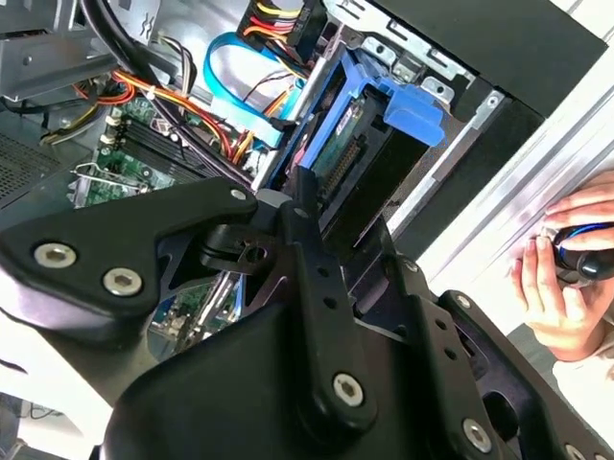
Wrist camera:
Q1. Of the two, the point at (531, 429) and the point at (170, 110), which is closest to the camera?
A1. point at (531, 429)

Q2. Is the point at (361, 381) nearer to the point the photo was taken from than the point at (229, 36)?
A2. yes

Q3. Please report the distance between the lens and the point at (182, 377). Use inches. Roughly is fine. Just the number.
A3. 2

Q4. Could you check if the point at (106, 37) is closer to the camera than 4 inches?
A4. no

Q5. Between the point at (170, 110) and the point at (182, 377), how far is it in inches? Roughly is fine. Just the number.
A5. 10

